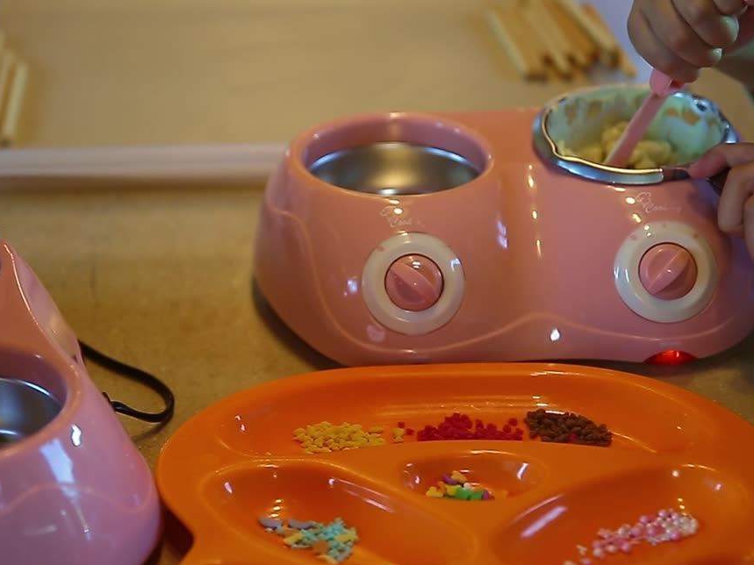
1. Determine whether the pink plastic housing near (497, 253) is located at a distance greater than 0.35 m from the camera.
Yes.
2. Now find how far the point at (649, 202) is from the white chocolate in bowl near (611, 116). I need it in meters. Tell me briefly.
~0.087 m
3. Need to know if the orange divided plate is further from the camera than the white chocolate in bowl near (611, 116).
No.
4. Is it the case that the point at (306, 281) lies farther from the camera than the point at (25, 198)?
No.
